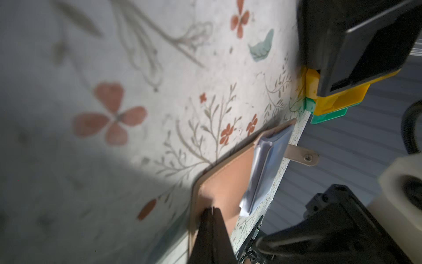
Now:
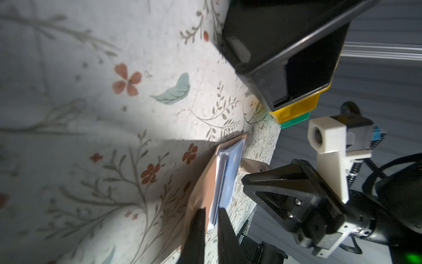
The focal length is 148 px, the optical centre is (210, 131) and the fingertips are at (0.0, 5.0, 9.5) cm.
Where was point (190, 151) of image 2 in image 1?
[252, 122]
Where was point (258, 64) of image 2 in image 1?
[354, 24]
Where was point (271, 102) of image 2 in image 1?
[331, 82]
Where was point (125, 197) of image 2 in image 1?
[207, 152]
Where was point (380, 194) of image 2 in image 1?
out of view
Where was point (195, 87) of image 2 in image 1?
[273, 49]
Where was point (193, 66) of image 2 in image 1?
[279, 24]
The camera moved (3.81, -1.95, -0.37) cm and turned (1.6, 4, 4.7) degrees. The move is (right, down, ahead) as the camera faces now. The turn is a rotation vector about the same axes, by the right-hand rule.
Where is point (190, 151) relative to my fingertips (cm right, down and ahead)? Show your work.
Match in image 1: (252, 122)
Lens distortion: small
With the camera's turn undone = (252, 122) rotated by (-1.6, -4, -4.7) degrees = (240, 123)
Disparity in x = 240 - 190 = 50 px
Pixels from centre = 240 - 210 = 30 px
Depth = (focal length * move right - pixels from centre * move ahead) / disparity = (148 * 3.81 - 30 * (-0.37)) / 50 = (563.88 - (-11.1)) / 50 = 574.98 / 50 = 11.5 cm
Right of the camera ~ -1.6 cm
Down from the camera ~ 1.4 cm
From the fingertips = (right, down, depth) - fingertips = (-1.6, 1.4, 11.5) - (0.0, 5.0, 9.5) = (-1.6, -3.6, 2.0) cm
Would closing now pinch that exact spot? no
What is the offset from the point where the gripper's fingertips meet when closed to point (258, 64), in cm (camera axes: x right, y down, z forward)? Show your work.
Match in image 1: (354, 24)
Lens distortion: small
With the camera's turn undone = (354, 24) rotated by (-1.6, -4, -4.7) degrees = (325, 26)
Disparity in x = 325 - 258 = 67 px
Pixels from centre = 325 - 210 = 115 px
Depth = (focal length * move right - pixels from centre * move ahead) / disparity = (148 * 3.81 - 115 * (-0.37)) / 67 = (563.88 - (-42.55)) / 67 = 606.43 / 67 = 9.1 cm
Right of the camera ~ 2.9 cm
Down from the camera ~ -3.9 cm
From the fingertips = (right, down, depth) - fingertips = (2.9, -3.9, 9.1) - (0.0, 5.0, 9.5) = (2.9, -8.9, -0.4) cm
Would closing now pinch that exact spot? no
